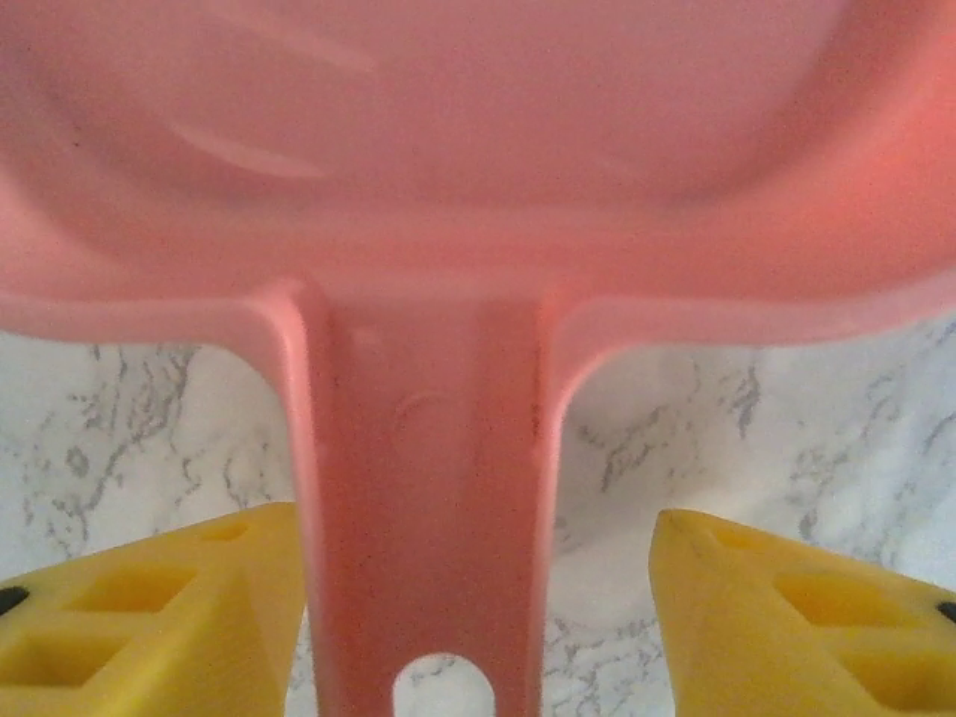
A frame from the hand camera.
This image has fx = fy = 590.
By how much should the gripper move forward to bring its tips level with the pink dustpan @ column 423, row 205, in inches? 0.5
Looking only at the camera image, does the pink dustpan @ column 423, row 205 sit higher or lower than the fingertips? higher
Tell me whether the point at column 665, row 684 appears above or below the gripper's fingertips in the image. below
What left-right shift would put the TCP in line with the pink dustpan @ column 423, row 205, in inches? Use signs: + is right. -0.3
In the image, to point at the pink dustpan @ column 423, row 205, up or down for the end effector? up
